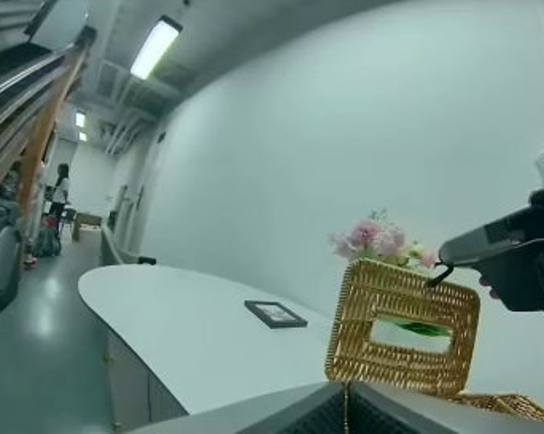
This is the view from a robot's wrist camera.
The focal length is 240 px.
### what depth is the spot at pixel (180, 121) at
From the lens, the spot at pixel (180, 121) is about 2.91 metres away.

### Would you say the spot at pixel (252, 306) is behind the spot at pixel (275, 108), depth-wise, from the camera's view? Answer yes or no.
no

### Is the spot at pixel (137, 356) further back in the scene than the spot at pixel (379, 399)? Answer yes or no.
yes

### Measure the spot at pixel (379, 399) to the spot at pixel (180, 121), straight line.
The distance separating the spot at pixel (379, 399) and the spot at pixel (180, 121) is roughly 3.29 metres.

